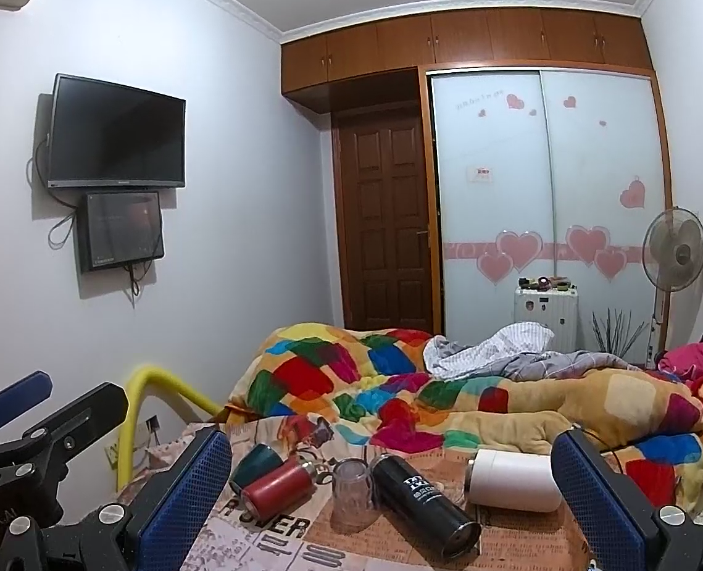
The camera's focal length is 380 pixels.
Between the point at [563, 250] and the point at [510, 344], the lens is nearest to the point at [510, 344].
The point at [157, 410] is at a depth of 4.9 ft.
The distance between the camera and the point at [552, 97] comes out to 6.3 ft.
From the viewpoint of this photo, the point at [86, 374] is 3.8 ft away.
The distance from the camera to the point at [531, 249] is 7.0 ft.
The point at [326, 255] appears at a camera distance of 10.7 ft.
